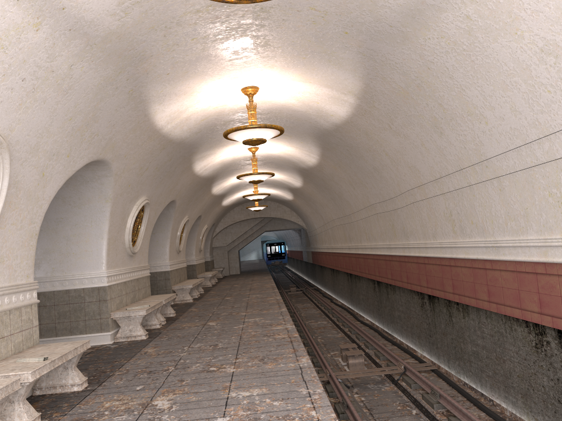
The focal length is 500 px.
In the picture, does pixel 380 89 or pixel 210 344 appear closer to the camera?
pixel 380 89

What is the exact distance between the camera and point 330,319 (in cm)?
1628

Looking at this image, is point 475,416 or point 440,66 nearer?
point 440,66

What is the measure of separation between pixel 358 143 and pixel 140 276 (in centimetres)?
548

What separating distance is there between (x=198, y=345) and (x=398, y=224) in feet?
16.0

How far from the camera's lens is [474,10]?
14.1 ft

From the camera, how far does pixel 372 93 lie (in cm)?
715

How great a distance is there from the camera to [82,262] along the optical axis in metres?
8.51

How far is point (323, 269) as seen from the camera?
79.3 feet

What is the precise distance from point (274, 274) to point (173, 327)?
112 ft

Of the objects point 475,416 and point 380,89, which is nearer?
point 475,416

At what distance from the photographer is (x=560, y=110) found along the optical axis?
169 inches

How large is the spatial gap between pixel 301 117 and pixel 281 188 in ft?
36.8

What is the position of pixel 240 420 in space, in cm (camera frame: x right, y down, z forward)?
(-33, 171, 403)

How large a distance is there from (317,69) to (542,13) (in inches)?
144

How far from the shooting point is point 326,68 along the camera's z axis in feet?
23.0

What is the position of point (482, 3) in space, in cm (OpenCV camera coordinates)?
(170, -174, 418)

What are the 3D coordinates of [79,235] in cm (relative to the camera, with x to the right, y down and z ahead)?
(-344, 44, 849)

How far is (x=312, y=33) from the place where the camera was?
19.8 feet

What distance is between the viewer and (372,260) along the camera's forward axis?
516 inches

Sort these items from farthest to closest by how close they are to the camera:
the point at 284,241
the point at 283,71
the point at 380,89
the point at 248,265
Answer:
the point at 284,241 > the point at 248,265 > the point at 283,71 > the point at 380,89

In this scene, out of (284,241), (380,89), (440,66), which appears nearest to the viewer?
(440,66)

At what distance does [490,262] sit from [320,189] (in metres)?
10.2
